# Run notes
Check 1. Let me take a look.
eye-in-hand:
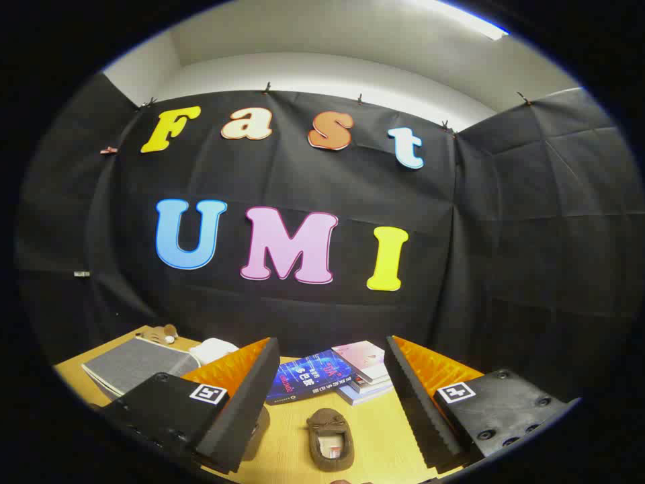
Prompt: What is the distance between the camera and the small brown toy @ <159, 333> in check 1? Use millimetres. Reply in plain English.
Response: About 618 millimeters from the camera.

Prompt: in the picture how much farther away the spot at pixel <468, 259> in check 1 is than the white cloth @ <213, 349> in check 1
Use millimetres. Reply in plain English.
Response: I'd say 365 millimeters.

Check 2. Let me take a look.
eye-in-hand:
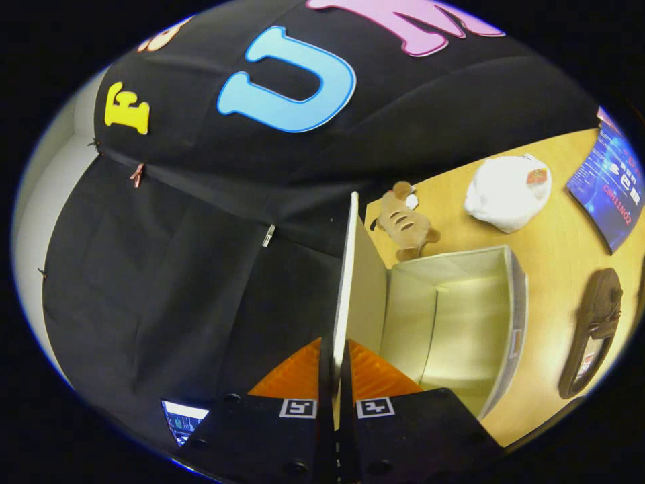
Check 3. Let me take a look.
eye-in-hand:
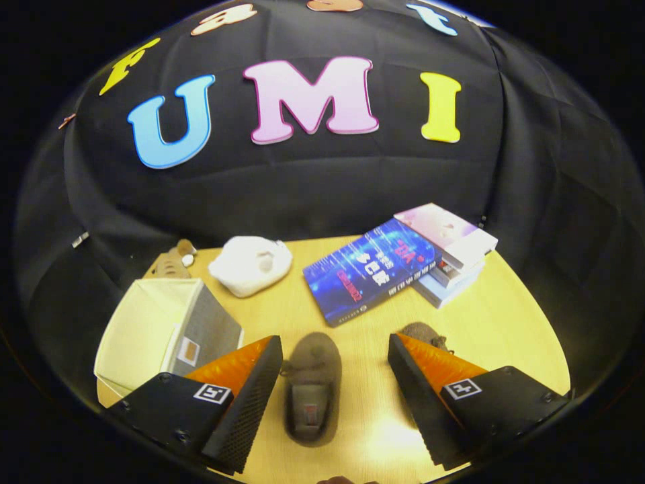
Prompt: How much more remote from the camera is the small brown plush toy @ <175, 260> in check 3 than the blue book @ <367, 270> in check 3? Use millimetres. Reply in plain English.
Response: My estimate is 155 millimeters.

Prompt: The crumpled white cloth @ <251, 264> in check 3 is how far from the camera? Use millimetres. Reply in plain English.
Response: That's 445 millimeters.

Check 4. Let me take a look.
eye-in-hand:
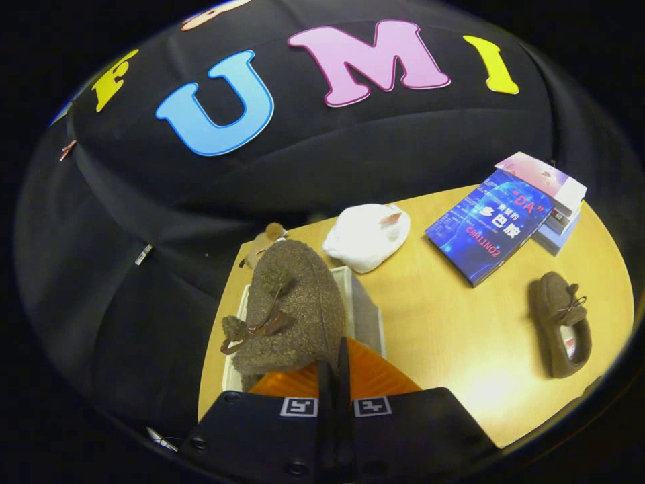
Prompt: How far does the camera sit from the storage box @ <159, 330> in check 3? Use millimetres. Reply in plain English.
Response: That's 367 millimeters.

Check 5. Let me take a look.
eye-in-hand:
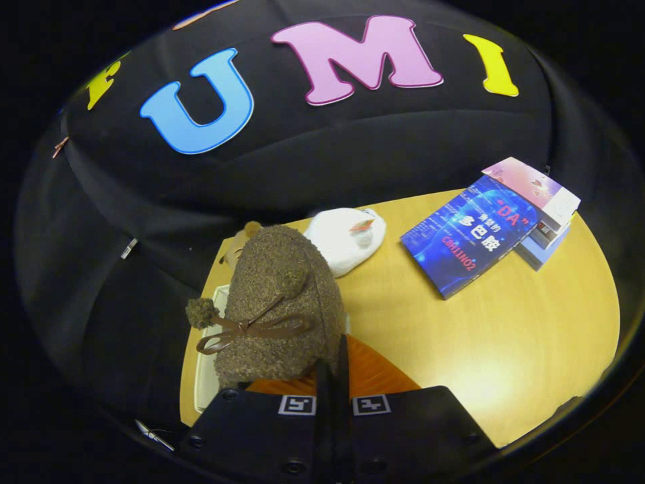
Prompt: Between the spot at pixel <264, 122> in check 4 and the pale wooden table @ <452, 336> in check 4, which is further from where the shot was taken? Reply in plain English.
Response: I'd go with the spot at pixel <264, 122> in check 4.

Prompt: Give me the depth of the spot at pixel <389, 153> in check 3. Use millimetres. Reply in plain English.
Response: It's roughly 610 millimeters from the lens.

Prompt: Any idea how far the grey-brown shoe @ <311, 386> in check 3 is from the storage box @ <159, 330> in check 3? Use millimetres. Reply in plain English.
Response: 390 millimeters or so.

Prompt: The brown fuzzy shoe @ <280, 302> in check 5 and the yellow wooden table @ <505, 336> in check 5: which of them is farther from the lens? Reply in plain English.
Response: The yellow wooden table, by depth.

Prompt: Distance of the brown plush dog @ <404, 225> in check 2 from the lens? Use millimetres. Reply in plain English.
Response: The depth is 535 millimeters.

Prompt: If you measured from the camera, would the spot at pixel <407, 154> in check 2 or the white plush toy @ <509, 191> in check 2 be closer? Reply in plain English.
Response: The white plush toy @ <509, 191> in check 2 is nearer the lens.

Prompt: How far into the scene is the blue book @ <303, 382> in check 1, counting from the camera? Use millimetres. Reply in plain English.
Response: Around 481 millimeters.

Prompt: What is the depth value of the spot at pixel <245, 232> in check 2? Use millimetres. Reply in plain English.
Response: 932 millimeters.

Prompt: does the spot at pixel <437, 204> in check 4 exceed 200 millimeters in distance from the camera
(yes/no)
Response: yes

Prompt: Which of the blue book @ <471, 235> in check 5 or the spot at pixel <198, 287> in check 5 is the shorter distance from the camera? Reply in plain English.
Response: Going with the blue book @ <471, 235> in check 5.

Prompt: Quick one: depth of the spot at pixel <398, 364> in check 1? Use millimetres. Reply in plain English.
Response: 97 millimeters.

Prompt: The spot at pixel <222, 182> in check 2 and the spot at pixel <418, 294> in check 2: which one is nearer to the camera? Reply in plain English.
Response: Pretty sure it's the spot at pixel <418, 294> in check 2.

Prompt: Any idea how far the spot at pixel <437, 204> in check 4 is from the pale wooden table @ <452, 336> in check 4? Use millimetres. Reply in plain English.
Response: roughly 389 millimeters

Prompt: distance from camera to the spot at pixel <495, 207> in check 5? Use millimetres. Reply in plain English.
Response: Roughly 334 millimeters.

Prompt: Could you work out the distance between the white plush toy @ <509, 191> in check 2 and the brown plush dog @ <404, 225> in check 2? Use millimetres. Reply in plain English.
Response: Best guess: 301 millimeters.

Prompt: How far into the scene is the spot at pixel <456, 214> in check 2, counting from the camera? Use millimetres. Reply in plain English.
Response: Around 463 millimeters.

